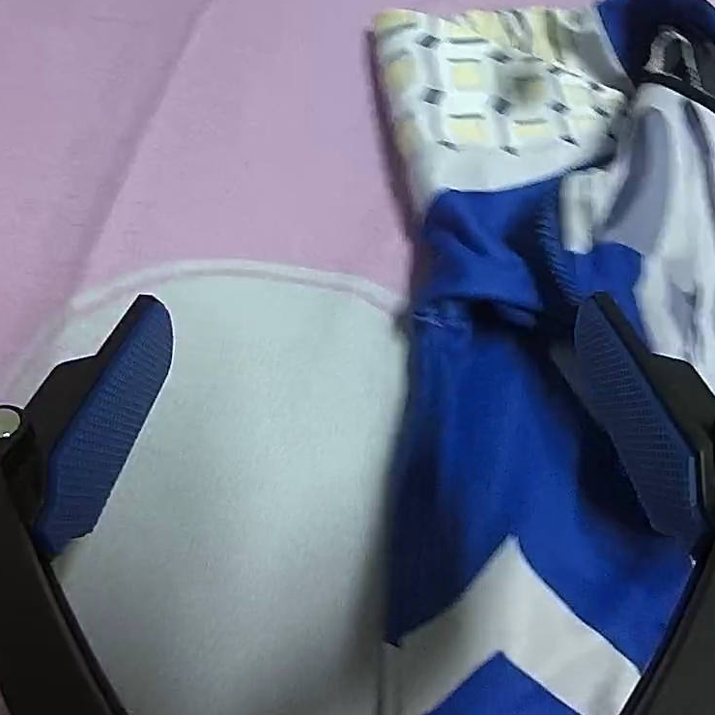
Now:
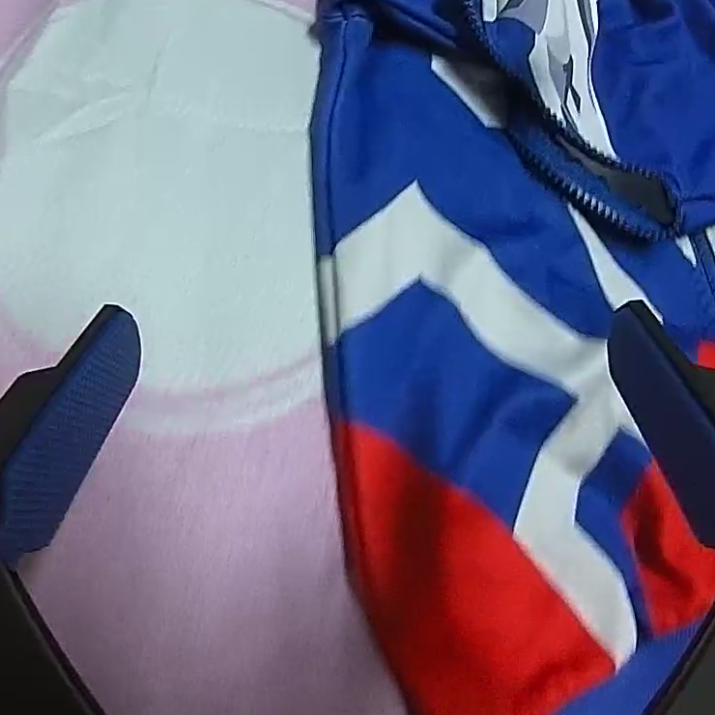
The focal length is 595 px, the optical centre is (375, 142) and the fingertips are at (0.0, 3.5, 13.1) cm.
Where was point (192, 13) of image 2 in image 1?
[248, 324]
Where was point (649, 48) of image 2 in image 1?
out of view
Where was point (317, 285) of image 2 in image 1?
[378, 673]
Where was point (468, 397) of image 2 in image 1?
out of view
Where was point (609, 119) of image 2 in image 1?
out of view
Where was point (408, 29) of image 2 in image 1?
[521, 323]
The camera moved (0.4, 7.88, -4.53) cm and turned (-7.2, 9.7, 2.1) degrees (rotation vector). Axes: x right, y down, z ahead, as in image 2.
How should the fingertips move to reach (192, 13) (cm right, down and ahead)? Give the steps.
Match in image 1: (248, 324)
Lens distortion: small
With the camera's turn undone = (248, 324) rotated by (7.2, -9.7, -2.1) degrees = (149, 258)
Shift in y = 258 - 13 = 245 px
Pixels from centre = 258 - 142 = 116 px
Depth = (focal length · move down - pixels from centre · move ahead) / shift = (595 · 7.88 - 116 · (-4.53)) / 245 = (4688.6 - (-525.48)) / 245 = 5214.08 / 245 = 21.3 cm
Right of the camera ≈ -6.9 cm
Down from the camera ≈ -4.9 cm
Offset = (right, down, depth) - fingertips = (-6.9, -4.9, 21.3) - (0.0, 3.5, 13.1) = (-6.9, -8.4, 8.2) cm
Between the fingers? no
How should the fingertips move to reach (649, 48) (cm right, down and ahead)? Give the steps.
Match in image 1: out of view, so can't triangulate
Depth ≈ 26.3 cm
Right of the camera ≈ 13.2 cm
Down from the camera ≈ -4.5 cm
Offset = (right, down, depth) - fingertips = (13.2, -4.5, 26.3) - (0.0, 3.5, 13.1) = (13.2, -8.0, 13.2) cm
Between the fingers? no
